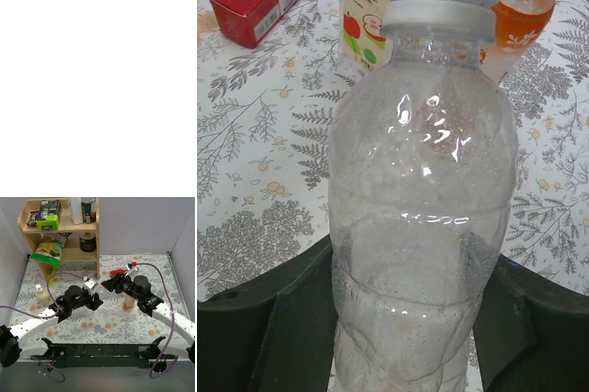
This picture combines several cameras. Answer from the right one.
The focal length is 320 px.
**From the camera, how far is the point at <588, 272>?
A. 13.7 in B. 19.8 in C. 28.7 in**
A

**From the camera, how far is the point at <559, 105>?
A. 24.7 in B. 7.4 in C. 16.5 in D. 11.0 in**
C

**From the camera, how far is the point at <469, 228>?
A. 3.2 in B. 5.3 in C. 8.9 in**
A

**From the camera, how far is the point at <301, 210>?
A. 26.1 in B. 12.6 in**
B

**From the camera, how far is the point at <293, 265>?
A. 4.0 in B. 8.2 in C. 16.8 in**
A

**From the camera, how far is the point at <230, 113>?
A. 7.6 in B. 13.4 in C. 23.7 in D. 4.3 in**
B

